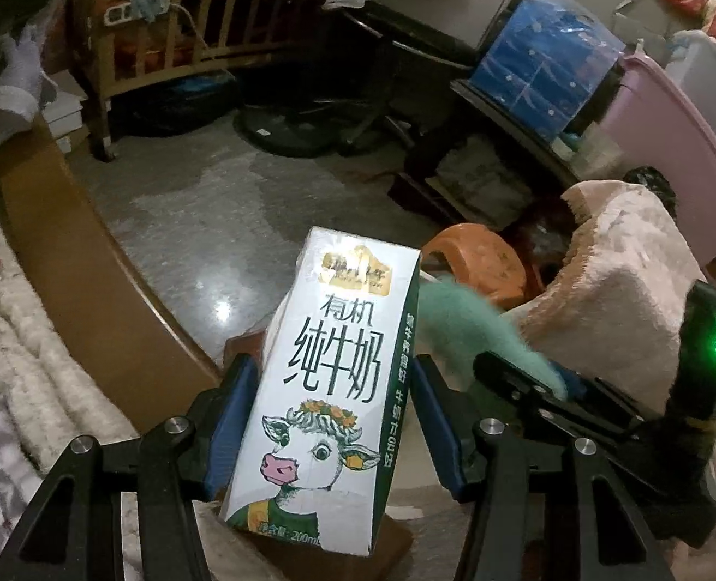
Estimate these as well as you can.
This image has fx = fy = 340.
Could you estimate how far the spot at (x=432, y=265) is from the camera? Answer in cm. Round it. 86 cm
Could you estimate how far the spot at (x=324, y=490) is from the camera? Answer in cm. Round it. 9 cm
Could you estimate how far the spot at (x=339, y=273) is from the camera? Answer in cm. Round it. 12 cm
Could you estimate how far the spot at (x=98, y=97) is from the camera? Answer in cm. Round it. 58 cm
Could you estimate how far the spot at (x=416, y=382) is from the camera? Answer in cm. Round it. 11 cm
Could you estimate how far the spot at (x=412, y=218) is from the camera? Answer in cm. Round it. 105 cm
